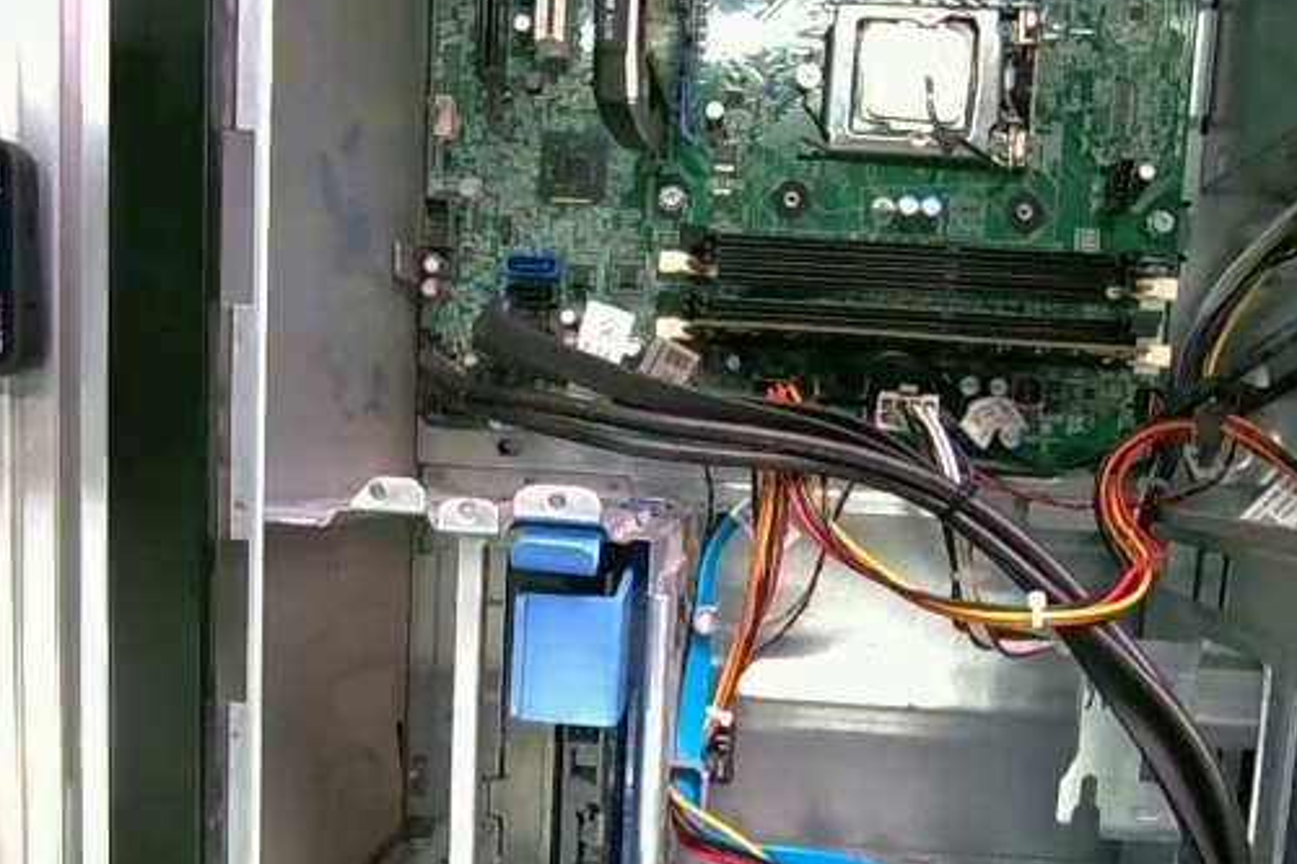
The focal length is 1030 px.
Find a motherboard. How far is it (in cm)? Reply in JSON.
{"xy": [857, 162], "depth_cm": 32.8}
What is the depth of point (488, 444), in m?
0.352
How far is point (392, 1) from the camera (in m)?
0.307
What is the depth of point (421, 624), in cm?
36.1
